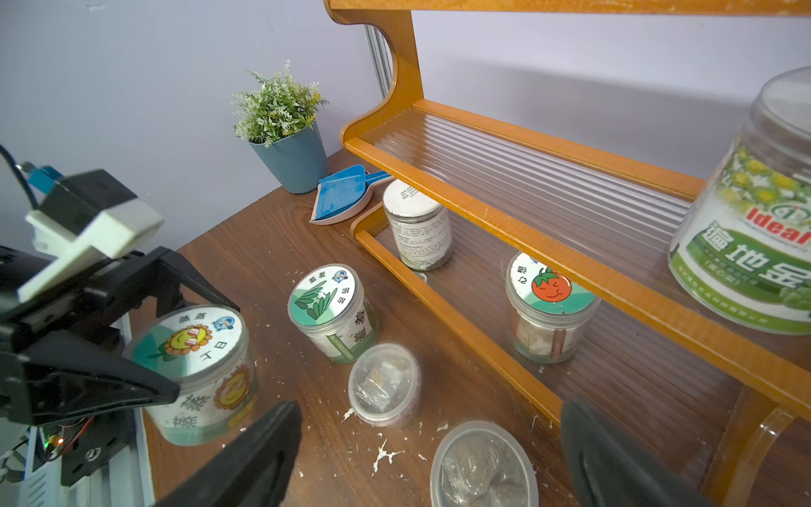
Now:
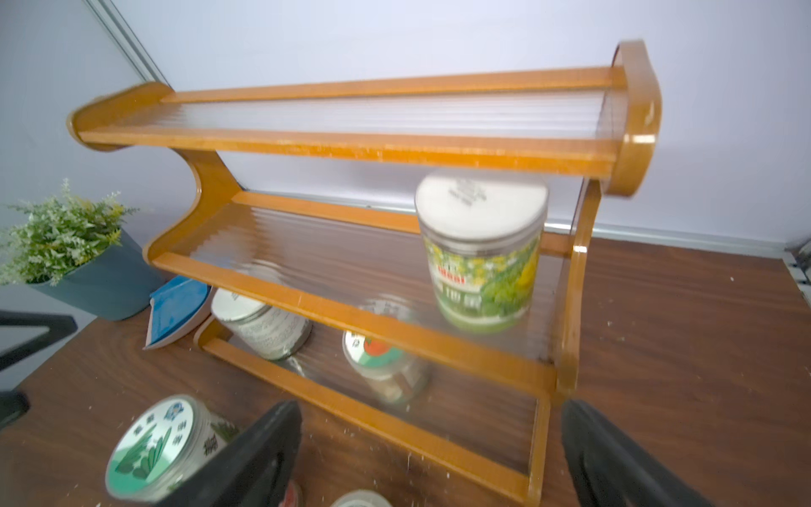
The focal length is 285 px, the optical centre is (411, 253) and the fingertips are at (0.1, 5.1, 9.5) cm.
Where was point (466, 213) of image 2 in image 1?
out of view
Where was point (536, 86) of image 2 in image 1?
out of view
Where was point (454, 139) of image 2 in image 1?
out of view
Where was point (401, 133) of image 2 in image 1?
out of view
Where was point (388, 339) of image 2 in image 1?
[597, 284]
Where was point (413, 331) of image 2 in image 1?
[632, 286]
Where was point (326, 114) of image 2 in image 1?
out of view
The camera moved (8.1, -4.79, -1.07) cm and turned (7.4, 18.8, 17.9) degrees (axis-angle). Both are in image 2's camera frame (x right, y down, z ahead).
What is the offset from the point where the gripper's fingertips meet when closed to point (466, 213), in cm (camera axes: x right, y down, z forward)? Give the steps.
Match in image 1: out of view, so can't triangulate
Depth ≈ 17.1 cm
Right of the camera ≈ 3.3 cm
Down from the camera ≈ -2.2 cm
From the fingertips = (right, down, depth) - fingertips = (3.3, -2.2, 17.1) - (0.1, 5.1, 9.5) = (3.2, -7.3, 7.6) cm
Would closing now pinch that exact spot? no
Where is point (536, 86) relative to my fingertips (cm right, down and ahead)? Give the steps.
Match in image 1: out of view, so can't triangulate
Depth ≈ 17.7 cm
Right of the camera ≈ 7.8 cm
Down from the camera ≈ -9.7 cm
From the fingertips = (right, down, depth) - fingertips = (7.8, -9.7, 17.7) - (0.1, 5.1, 9.5) = (7.7, -14.8, 8.2) cm
Would closing now pinch that exact spot? no
